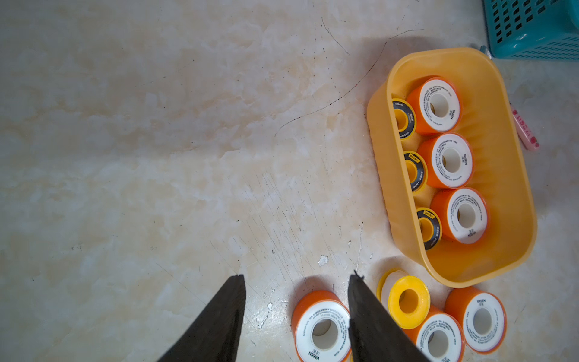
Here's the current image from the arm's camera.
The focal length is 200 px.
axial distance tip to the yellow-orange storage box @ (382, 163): 16.1 cm
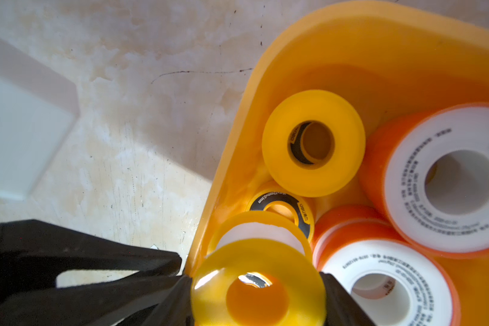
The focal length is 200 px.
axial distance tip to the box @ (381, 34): 5.5 cm
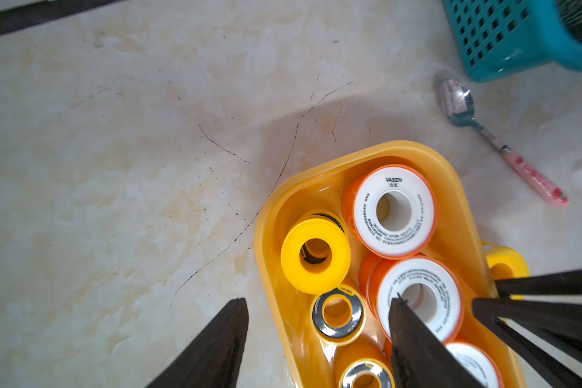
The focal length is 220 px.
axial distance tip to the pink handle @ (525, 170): 14.5 cm
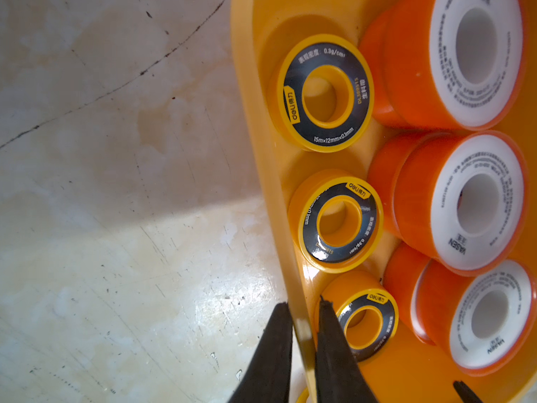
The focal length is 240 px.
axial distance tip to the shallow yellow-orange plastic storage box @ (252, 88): 0.7 cm
